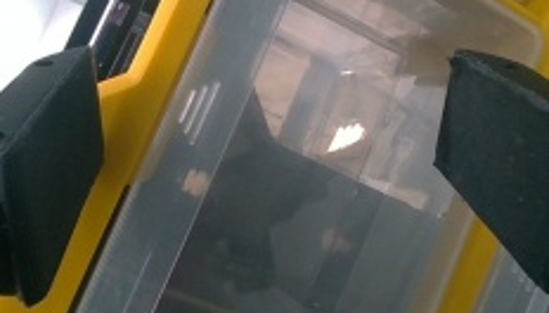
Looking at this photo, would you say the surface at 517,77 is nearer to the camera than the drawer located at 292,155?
Yep
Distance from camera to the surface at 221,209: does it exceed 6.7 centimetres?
Yep
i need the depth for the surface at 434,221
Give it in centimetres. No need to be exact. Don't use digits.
Fourteen centimetres
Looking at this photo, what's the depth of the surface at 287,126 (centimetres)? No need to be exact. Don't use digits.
Twelve centimetres
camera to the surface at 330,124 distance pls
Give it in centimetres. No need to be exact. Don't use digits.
Thirteen centimetres
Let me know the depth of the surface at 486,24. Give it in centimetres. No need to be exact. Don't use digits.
Fourteen centimetres
